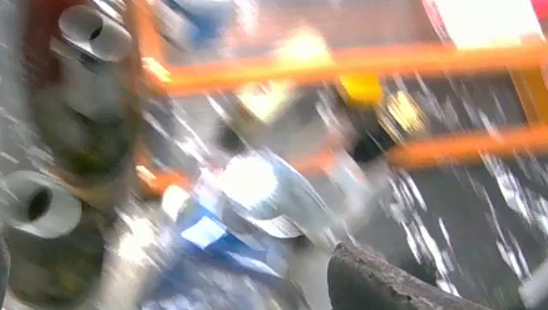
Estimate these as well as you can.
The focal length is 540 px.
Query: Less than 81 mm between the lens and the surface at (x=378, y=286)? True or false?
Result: false
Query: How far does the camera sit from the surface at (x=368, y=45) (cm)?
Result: 49.2 cm
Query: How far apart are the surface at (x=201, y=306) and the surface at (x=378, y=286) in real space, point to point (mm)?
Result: 418 mm
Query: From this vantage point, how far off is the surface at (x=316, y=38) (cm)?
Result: 47.8 cm
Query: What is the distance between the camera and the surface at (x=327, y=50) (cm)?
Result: 47.6 cm
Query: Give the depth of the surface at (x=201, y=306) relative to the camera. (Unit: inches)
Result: 20.0 in
